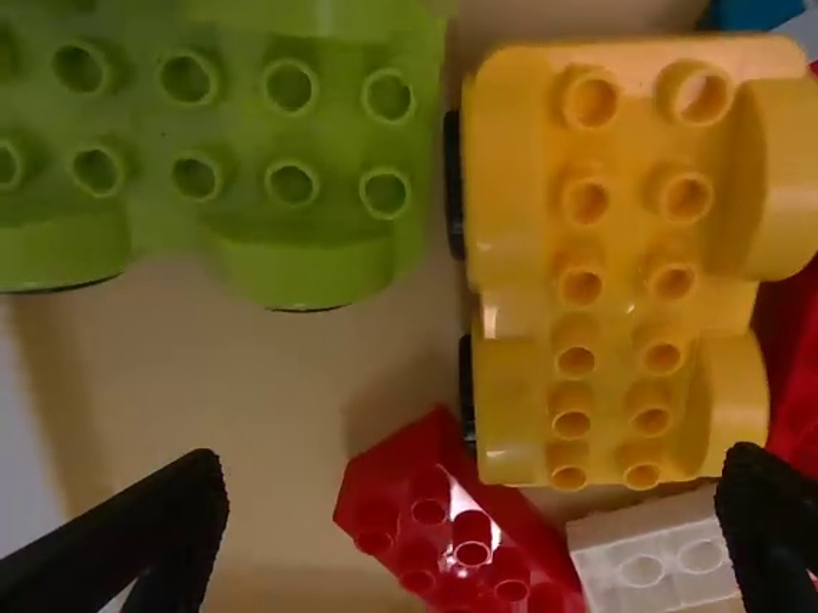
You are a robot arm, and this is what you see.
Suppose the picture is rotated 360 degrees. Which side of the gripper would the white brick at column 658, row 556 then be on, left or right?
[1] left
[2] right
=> 2
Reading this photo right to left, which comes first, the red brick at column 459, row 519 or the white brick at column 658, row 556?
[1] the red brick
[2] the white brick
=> 2
